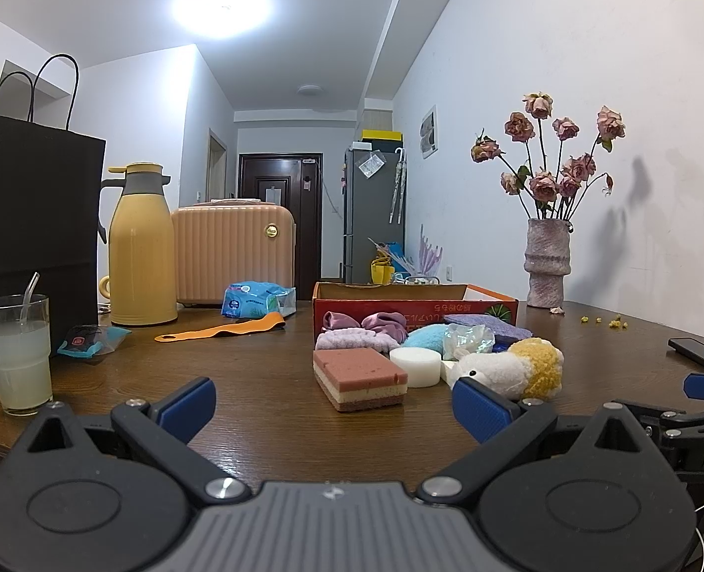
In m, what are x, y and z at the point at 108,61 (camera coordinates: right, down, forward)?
(-2.332, -2.206, 2.522)

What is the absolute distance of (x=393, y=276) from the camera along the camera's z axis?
116.80 inches

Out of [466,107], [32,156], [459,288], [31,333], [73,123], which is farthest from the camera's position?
[73,123]

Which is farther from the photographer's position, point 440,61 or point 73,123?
point 73,123

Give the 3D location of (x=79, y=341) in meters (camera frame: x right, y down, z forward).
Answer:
(-0.373, 0.077, 0.405)

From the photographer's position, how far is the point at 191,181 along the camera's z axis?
307.3cm

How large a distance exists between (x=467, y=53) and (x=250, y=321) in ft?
6.427

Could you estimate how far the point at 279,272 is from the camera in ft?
2.704

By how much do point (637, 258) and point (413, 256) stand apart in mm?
2403

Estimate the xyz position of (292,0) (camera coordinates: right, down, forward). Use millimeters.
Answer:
(-418, -2156, 2162)

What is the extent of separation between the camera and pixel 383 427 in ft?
0.981

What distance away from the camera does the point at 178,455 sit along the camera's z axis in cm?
6.6

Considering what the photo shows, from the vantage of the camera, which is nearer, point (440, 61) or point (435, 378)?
point (435, 378)

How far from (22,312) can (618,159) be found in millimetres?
1250

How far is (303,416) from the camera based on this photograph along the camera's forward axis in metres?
0.315

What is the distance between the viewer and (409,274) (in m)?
2.813

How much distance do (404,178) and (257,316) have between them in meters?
2.956

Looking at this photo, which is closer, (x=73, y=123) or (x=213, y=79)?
(x=73, y=123)

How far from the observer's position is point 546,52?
1.045 m

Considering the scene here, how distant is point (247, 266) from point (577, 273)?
996 mm

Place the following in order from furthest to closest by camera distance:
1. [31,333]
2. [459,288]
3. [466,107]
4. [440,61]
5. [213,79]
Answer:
[213,79], [440,61], [466,107], [459,288], [31,333]

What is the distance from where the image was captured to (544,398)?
323mm

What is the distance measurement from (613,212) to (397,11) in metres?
2.197
